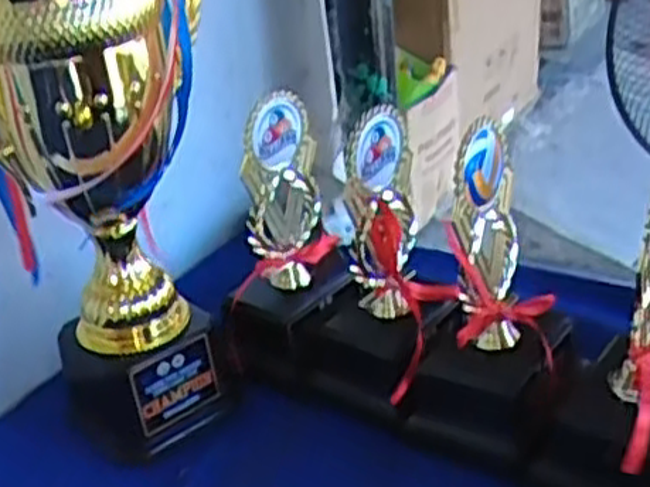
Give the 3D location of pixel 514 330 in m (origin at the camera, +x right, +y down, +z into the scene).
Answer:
(0.118, 0.054, 0.584)

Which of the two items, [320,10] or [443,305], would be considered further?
[320,10]

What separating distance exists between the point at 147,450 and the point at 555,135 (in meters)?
1.552

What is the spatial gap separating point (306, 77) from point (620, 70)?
0.302 meters

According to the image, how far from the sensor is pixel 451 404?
1.897 feet

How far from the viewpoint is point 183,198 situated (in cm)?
85.7

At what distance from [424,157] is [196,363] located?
3.876ft

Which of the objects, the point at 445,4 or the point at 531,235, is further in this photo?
the point at 531,235

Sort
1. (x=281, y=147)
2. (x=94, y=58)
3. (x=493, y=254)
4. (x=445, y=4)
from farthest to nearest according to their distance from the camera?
(x=445, y=4), (x=281, y=147), (x=493, y=254), (x=94, y=58)

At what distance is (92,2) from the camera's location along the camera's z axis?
19.84 inches

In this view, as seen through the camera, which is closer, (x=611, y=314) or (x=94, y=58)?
(x=94, y=58)

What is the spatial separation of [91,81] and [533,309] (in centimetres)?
30.4

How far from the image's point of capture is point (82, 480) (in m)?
0.603

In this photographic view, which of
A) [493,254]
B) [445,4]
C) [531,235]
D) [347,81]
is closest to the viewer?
[493,254]

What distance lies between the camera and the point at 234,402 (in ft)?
2.121

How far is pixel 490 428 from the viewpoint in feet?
1.846

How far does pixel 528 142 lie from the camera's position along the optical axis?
1926 mm

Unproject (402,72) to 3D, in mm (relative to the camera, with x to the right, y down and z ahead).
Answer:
(138, -302, 1646)

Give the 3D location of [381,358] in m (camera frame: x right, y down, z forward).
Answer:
(0.037, 0.076, 0.613)

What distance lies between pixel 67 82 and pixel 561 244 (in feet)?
4.878

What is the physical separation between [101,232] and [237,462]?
0.172 meters

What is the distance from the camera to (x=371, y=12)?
75.6cm

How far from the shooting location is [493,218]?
1.838 feet
